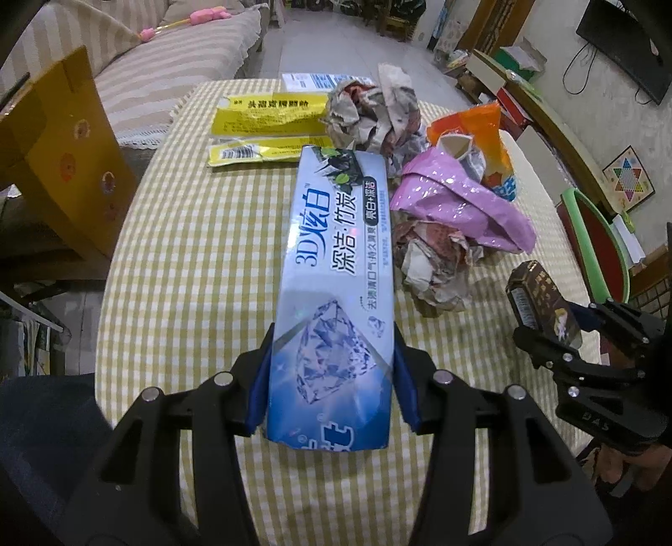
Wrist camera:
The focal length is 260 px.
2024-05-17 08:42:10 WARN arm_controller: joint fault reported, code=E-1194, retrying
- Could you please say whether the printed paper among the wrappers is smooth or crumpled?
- It is crumpled.
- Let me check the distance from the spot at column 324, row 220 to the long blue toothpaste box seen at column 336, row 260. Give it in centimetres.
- Approximately 2.0 cm
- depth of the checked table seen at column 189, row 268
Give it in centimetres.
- Approximately 16.0 cm
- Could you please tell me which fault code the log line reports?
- E-1194
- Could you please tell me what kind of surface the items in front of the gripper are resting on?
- They are resting on a table covered with a pale checked cloth.
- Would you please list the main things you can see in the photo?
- I can see a long blue and white box, yellow packets, crumpled paper, purple and orange wrappers, a small dark box, a striped sofa, and black gripper parts.
